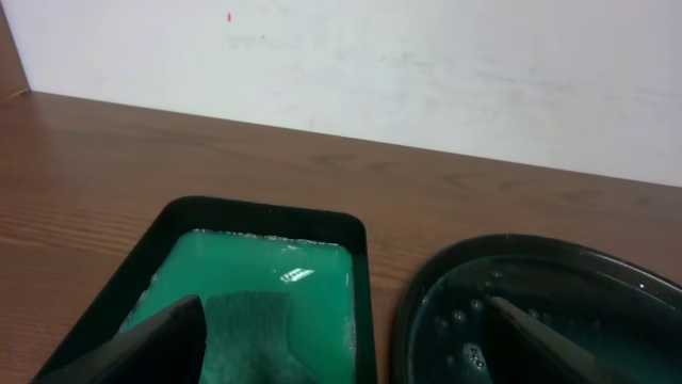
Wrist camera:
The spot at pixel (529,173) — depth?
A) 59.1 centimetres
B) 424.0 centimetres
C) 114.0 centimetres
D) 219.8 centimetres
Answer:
A
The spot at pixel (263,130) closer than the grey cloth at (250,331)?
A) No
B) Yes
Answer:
A
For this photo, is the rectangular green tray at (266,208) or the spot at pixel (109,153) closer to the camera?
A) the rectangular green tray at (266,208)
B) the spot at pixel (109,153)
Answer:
A
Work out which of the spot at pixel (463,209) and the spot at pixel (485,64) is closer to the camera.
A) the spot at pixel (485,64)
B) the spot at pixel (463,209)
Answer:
B
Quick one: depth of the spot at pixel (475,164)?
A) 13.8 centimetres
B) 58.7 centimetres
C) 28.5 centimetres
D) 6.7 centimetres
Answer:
B
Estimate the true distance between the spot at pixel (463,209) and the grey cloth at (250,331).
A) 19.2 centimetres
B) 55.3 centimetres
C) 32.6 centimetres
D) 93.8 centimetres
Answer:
C
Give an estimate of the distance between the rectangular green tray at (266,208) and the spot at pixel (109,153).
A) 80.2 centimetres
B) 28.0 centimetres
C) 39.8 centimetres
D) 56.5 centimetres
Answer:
B
